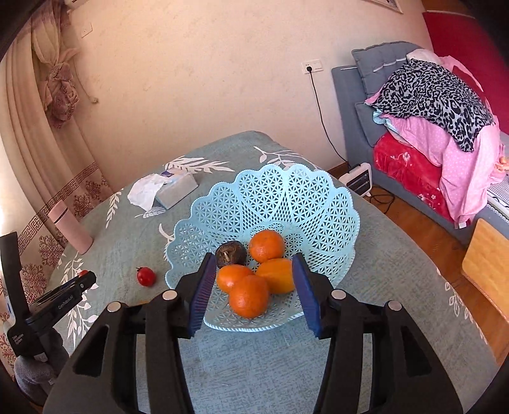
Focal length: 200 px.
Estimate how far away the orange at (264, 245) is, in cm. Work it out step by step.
Physical size ≈ 4.0 cm
Edge pixels: (248, 250), (284, 240)
Apparent size = √((284 - 248)² + (250 - 240)²) = 37 px
Depth = focal length × physical size / apparent size = 200 × 4.0 / 37 = 21.6 cm
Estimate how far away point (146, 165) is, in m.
1.056
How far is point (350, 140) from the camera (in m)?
1.329
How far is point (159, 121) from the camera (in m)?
0.966
